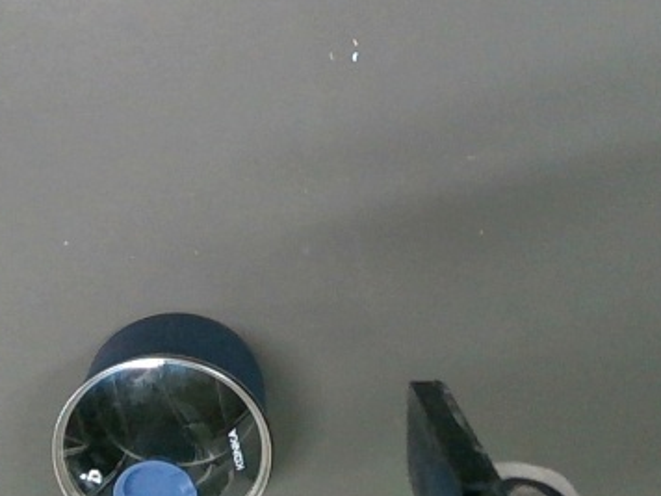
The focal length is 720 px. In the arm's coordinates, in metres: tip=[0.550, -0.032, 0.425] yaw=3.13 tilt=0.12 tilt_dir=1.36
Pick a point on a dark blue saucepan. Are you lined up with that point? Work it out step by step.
Dark blue saucepan: at (175, 437)
Where the gripper would land: (244, 127)
Error right in the picture ≈ -0.057 m
Error up in the picture ≈ -0.233 m
Picture right, in the arm's axes = (cos(yaw), sin(yaw)) = (cos(3.13), sin(3.13)) = (-1.000, 0.012)
Picture up, in the arm's axes = (-sin(yaw), cos(yaw)) = (-0.012, -1.000)
Move = error right × picture right + error up × picture up = -0.057 × (-1.000, 0.012) + (-0.233) × (-0.012, -1.000) = (0.060, 0.232) m
Target = tip + move = (0.550, -0.032) + (0.060, 0.232) = (0.610, 0.200) m
Distance to move = √(0.060² + 0.232²) = 0.240 m
Lined up (within 0.02 m)? 0.240 ≥ 0.02, so no
